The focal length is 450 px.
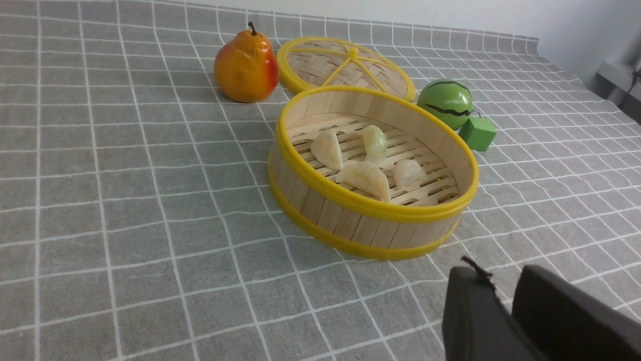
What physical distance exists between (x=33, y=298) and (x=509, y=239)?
48.7 cm

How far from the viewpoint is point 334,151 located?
48.9 centimetres

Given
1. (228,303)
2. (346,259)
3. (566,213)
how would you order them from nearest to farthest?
(228,303) < (346,259) < (566,213)

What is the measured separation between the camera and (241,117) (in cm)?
56.7

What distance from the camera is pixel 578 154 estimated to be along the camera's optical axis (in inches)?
31.50

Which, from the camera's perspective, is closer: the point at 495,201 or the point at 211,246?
the point at 211,246

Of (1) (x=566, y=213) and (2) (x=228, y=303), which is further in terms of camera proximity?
(1) (x=566, y=213)

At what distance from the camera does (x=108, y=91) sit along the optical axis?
528 mm

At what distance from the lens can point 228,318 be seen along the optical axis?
356 mm

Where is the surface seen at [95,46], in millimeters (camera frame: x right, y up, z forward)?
(-300, 183, 597)

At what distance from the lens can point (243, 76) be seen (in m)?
0.55

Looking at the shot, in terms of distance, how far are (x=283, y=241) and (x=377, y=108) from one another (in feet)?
0.78

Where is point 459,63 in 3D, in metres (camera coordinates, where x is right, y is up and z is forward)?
(0.291, 0.263, 0.977)

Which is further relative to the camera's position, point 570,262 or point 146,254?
point 570,262

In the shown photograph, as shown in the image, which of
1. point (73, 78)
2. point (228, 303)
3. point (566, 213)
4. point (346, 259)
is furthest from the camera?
point (566, 213)

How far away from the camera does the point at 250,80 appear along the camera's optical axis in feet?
1.83

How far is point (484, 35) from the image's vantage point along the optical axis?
104.9cm

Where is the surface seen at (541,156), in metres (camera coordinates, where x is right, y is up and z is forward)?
(0.359, 0.049, 0.751)

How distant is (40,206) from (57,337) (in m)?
0.13

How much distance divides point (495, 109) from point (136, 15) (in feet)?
2.08

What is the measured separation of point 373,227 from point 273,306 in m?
0.12

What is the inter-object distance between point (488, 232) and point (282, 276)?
0.28m

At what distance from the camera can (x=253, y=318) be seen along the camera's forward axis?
361 millimetres
